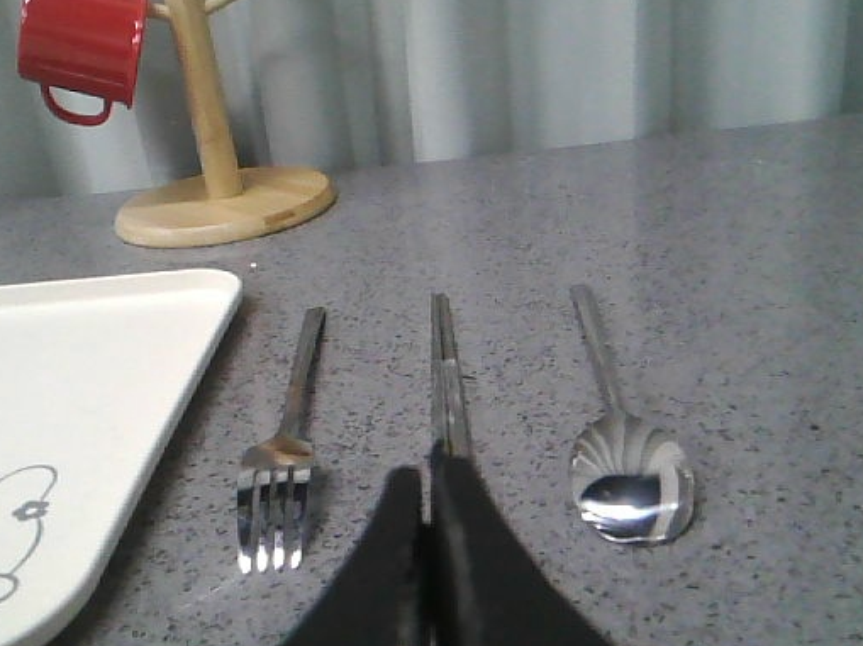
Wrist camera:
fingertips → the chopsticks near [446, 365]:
23.2 cm
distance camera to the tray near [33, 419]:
34.0 cm
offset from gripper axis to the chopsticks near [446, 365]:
Right 0.8 cm, then down 7.8 cm
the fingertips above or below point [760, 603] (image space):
Above
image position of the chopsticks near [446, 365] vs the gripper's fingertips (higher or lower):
Higher
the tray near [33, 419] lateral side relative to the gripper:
Left
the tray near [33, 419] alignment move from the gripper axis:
Left 16.0 cm, then down 9.5 cm
